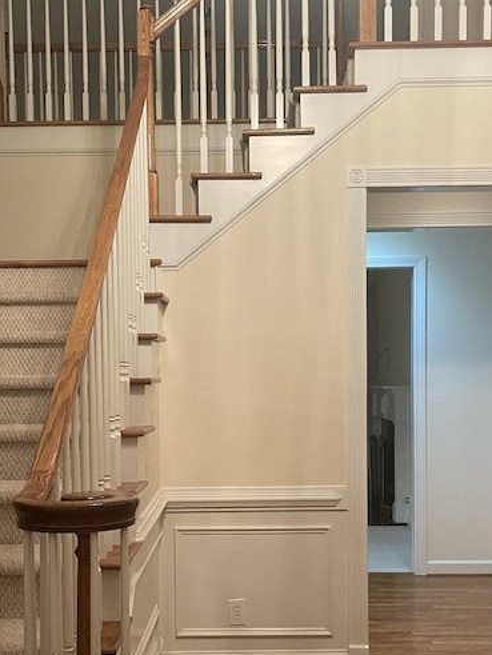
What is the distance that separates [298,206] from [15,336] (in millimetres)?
1398

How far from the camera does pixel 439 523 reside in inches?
237

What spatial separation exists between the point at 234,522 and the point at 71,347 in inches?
77.3

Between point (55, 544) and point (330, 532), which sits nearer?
point (55, 544)

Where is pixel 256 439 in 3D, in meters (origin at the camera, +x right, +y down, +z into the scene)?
(0.05, 0.52, 3.97)

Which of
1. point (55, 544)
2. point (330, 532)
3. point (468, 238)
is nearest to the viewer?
point (55, 544)

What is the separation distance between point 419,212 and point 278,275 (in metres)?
1.56

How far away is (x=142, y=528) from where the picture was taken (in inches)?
123

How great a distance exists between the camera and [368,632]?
14.2 ft

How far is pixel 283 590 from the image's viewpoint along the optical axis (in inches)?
154

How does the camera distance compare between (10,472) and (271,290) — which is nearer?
(10,472)

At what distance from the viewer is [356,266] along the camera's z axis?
13.0 feet

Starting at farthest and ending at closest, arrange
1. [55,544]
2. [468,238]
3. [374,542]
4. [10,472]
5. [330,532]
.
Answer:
[374,542] > [468,238] > [330,532] > [10,472] > [55,544]

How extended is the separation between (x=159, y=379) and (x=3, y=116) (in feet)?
7.12

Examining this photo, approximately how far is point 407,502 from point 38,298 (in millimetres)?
5264

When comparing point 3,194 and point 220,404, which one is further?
point 3,194

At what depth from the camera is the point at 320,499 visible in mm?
3917

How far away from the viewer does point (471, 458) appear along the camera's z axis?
6.03 meters

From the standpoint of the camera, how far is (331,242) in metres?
3.99

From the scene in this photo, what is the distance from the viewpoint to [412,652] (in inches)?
171

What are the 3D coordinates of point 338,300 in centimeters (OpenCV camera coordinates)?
(42, -12, 397)

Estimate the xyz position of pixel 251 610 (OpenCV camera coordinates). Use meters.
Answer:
(0.03, 1.31, 3.92)

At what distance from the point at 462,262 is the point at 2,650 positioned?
15.4ft
